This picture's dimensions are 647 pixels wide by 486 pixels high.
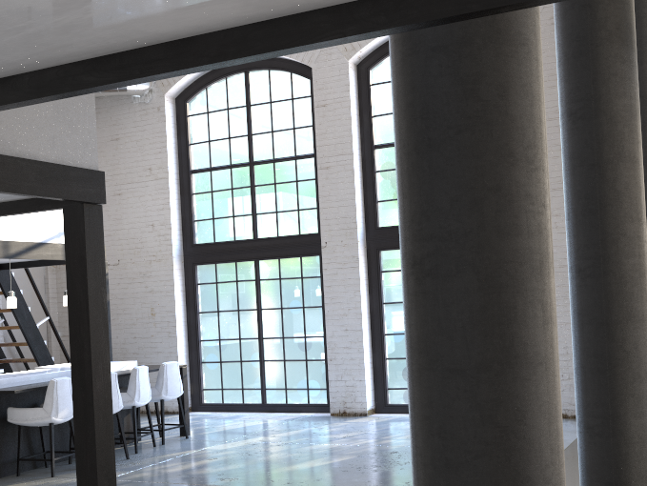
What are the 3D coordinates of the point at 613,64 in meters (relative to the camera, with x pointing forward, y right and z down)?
(5.53, 1.89, -1.17)

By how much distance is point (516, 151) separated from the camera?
8.98 ft

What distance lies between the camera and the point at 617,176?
5.48m

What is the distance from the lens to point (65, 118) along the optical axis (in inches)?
192

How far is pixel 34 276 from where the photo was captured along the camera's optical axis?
13347 mm

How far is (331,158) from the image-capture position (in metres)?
11.5

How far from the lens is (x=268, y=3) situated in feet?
6.84

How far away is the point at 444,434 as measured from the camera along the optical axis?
2715 millimetres

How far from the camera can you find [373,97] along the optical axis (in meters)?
11.6

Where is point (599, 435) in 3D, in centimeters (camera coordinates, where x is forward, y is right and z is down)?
(544, 182, 126)

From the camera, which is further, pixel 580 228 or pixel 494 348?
pixel 580 228

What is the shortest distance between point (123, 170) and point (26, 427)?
5396 millimetres

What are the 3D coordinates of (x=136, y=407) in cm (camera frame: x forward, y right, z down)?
(944, -209, 184)

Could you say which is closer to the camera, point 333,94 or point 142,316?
point 333,94

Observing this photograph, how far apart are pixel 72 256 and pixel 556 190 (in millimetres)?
6697

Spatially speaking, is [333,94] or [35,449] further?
[333,94]

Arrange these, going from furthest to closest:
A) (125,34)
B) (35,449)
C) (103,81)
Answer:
1. (35,449)
2. (103,81)
3. (125,34)

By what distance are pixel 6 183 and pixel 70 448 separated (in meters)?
5.12

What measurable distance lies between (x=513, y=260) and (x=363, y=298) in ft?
28.2

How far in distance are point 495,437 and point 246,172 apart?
1009 cm

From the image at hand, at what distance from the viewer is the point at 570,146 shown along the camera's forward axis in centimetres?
566

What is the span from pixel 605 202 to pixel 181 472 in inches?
187

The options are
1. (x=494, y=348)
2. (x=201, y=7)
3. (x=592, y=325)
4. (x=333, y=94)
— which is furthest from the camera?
(x=333, y=94)
